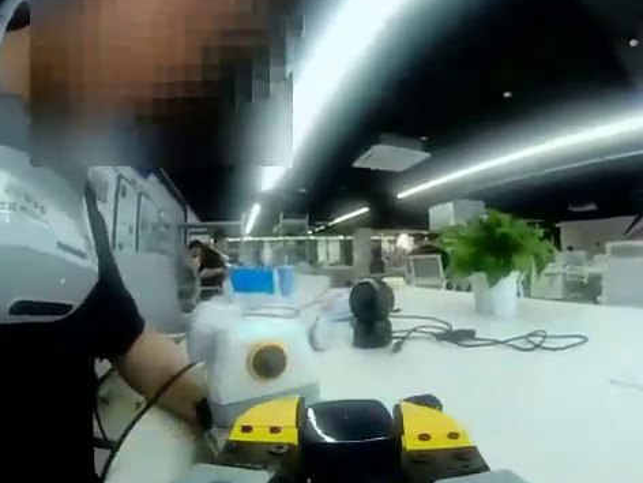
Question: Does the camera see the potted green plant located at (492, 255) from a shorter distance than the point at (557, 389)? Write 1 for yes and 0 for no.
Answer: 0

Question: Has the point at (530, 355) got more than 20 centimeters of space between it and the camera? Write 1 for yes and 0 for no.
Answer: 1

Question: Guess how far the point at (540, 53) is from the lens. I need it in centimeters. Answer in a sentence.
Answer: Looking through the camera, the point at (540, 53) is about 159.7 centimeters away.

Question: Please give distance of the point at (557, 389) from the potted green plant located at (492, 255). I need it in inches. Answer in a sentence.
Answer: A straight line from the point at (557, 389) to the potted green plant located at (492, 255) would be 19.7 inches long.

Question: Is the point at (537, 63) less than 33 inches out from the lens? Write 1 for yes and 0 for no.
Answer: 0

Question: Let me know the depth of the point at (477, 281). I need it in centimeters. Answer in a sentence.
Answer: The z-distance from the camera to the point at (477, 281) is 77.1 centimeters.

